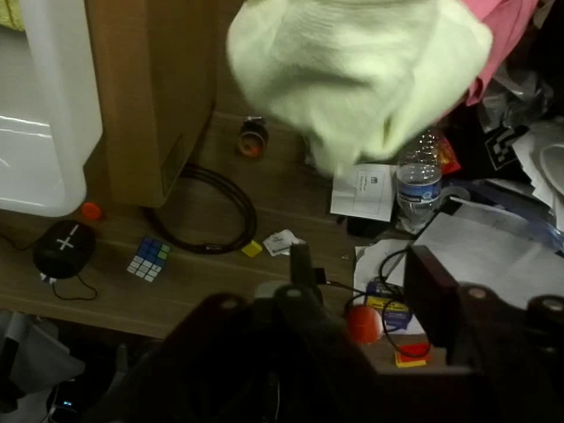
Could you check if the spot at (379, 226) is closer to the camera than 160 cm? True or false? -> True.
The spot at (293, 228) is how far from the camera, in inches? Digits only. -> 32.0
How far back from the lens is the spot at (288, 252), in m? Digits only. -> 0.851
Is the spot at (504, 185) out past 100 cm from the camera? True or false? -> False.
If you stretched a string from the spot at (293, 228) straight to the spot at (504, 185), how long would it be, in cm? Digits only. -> 36.0
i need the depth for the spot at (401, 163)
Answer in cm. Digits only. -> 66.5
